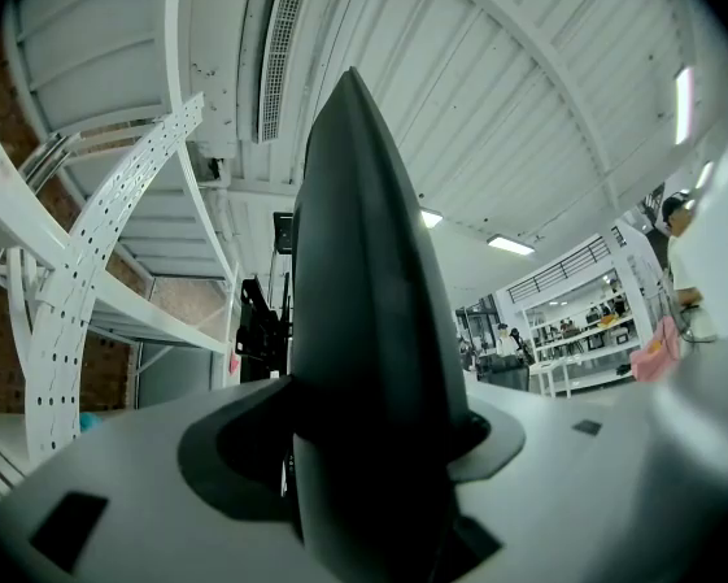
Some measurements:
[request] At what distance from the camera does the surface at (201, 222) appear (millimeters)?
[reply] 589 millimeters.
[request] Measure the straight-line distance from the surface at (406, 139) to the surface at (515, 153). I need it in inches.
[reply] 46.8 inches.
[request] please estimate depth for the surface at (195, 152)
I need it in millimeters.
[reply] 860 millimeters.
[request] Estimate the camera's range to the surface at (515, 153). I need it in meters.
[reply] 1.426 meters.
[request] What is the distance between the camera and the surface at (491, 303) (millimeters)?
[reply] 6497 millimeters.
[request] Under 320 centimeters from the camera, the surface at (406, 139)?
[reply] Yes.
